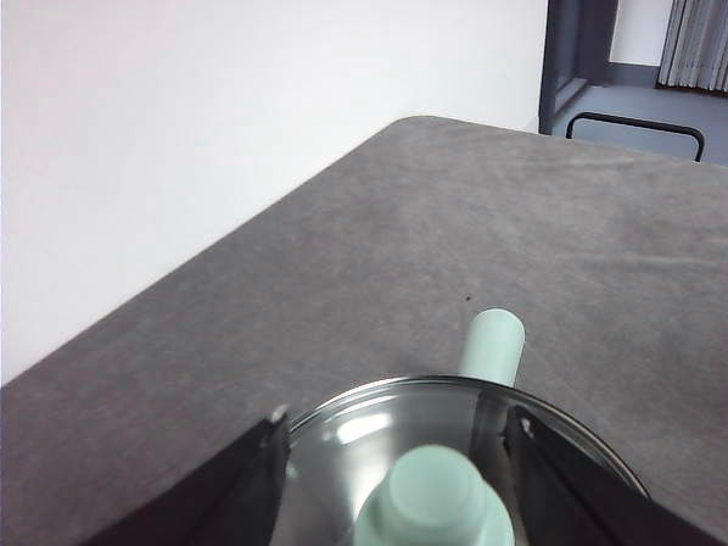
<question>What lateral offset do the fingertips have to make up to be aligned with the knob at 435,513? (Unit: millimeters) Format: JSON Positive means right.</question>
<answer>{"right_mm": 9}</answer>
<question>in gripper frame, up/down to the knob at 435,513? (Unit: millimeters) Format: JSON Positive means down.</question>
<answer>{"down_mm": 43}</answer>
